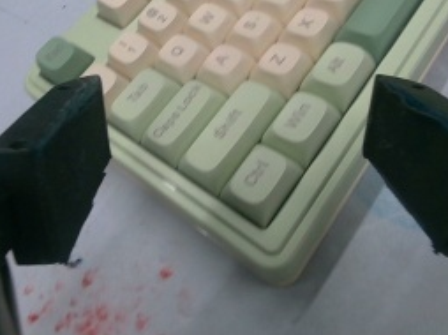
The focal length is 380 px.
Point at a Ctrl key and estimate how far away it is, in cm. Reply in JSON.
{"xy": [261, 182], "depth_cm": 11.6}
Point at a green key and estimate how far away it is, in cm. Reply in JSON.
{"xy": [62, 59], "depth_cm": 15.9}
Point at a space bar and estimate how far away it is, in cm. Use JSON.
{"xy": [371, 30], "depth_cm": 13.3}
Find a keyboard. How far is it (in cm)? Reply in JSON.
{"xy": [267, 6], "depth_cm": 15.1}
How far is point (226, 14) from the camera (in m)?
0.15
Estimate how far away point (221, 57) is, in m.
0.14
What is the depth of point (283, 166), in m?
0.12
